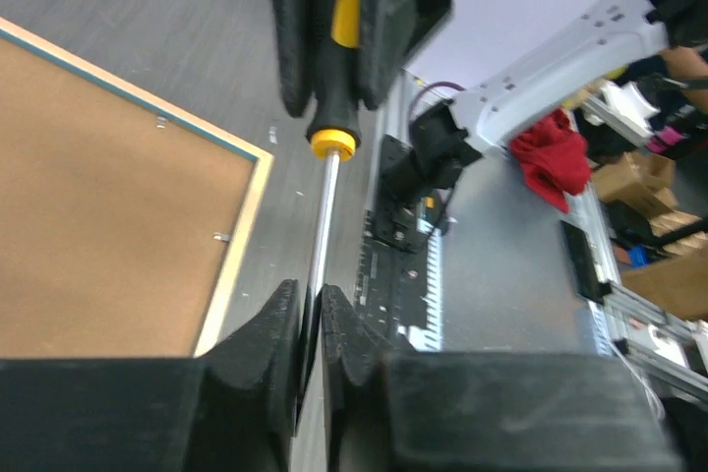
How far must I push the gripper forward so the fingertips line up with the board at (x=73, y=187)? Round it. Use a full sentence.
The forward offset of the board at (x=73, y=187) from the gripper's fingertips along the tool axis is 8 inches.
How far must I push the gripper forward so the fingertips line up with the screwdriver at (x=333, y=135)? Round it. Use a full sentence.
The forward offset of the screwdriver at (x=333, y=135) from the gripper's fingertips along the tool axis is 2 inches.
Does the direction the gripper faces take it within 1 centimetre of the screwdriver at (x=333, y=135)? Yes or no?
No.
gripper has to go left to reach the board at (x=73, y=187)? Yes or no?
Yes.
